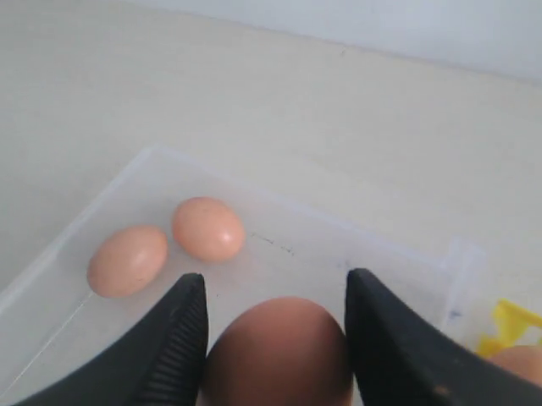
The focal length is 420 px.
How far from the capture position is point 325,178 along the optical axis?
34.9 cm

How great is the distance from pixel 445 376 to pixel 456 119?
346mm

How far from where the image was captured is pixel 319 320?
0.310ft

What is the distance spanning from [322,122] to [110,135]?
0.686ft

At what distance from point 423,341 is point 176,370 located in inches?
1.85

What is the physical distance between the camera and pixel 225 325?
28.5 cm

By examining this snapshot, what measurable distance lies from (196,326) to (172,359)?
2.1 cm

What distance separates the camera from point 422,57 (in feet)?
1.364

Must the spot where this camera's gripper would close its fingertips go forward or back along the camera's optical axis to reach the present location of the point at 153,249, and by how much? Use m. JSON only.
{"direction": "forward", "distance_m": 0.166}

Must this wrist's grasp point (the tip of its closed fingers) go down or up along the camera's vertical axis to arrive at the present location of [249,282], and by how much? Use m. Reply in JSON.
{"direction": "down", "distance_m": 0.035}

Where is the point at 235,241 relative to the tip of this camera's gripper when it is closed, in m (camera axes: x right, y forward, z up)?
(-0.026, 0.168, -0.004)

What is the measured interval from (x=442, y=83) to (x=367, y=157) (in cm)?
11.5

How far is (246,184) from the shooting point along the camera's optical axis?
35.5cm

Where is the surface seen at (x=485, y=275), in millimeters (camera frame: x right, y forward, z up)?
(146, 284, -60)

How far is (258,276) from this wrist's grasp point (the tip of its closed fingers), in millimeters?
186

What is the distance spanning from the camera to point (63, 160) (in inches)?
15.96

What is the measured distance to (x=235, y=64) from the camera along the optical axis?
45.8 centimetres

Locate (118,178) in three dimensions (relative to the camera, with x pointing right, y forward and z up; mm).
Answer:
(-136, 379, 7)

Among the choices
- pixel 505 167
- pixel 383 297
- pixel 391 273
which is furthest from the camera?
pixel 505 167

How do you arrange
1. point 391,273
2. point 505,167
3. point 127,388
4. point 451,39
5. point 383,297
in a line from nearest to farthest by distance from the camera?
point 127,388 → point 383,297 → point 391,273 → point 505,167 → point 451,39

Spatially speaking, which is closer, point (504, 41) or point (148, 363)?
point (148, 363)

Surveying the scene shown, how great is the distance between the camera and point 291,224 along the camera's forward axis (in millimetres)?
325

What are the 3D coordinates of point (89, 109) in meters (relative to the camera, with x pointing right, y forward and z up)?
(-0.191, 0.446, 0.082)

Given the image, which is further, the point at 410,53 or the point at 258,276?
the point at 410,53

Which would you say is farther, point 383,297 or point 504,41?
point 504,41

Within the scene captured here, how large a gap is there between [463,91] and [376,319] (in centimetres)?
35.8

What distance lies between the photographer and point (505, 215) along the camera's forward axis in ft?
1.013
